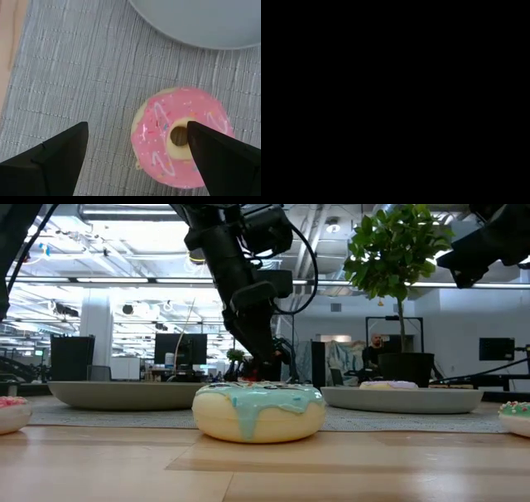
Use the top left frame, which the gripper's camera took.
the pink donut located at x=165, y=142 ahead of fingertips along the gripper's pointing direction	0.8 inches
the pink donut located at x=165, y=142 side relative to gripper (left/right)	right
